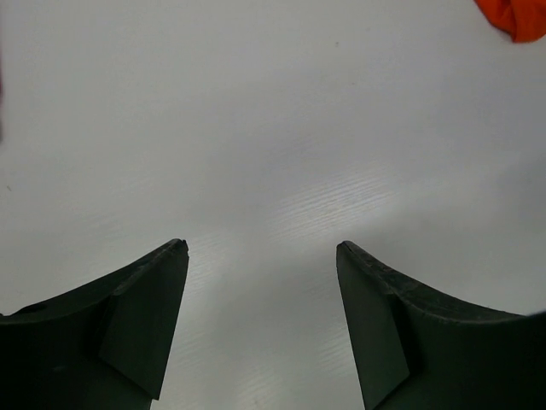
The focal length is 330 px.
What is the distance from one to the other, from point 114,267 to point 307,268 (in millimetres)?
182

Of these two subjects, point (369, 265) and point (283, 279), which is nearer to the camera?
point (369, 265)

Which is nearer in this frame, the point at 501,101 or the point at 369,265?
the point at 369,265

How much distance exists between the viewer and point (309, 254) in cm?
33.0

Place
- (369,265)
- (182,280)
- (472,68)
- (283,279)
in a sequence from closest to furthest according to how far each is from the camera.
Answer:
(369,265) → (182,280) → (283,279) → (472,68)

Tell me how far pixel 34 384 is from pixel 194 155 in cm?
29.2

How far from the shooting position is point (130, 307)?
0.091 meters

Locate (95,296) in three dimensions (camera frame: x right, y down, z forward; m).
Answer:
(-0.045, 0.022, 0.084)

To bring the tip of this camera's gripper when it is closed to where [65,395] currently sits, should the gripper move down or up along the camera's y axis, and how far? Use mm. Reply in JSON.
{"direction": "down", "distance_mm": 21}

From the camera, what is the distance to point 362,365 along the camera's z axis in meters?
0.111

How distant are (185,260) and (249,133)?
0.222 metres

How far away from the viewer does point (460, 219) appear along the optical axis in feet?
1.165

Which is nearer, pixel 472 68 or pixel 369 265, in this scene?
pixel 369 265

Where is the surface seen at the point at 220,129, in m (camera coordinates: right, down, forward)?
(-0.056, -0.082, 0.343)

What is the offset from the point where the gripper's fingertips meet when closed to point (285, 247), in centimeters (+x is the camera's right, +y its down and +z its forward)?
(1.6, 2.0, 17.9)

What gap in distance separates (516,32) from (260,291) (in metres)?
0.424

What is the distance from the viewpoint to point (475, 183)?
14.38 inches

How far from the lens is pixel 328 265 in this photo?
1.085 ft

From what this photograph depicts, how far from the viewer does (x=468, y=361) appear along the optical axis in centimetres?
5.4

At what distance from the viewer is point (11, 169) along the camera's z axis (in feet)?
1.025

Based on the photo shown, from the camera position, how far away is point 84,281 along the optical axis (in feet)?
0.992

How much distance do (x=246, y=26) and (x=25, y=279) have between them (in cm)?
33.7

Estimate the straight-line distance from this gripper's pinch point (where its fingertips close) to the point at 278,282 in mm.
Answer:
181

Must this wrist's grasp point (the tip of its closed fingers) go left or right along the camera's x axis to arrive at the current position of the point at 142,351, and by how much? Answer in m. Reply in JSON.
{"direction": "left", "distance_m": 0.034}

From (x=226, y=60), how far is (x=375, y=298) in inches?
13.09

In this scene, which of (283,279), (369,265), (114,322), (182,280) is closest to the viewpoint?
(114,322)

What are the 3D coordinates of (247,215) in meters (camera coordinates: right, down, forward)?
(-0.027, 0.006, 0.330)
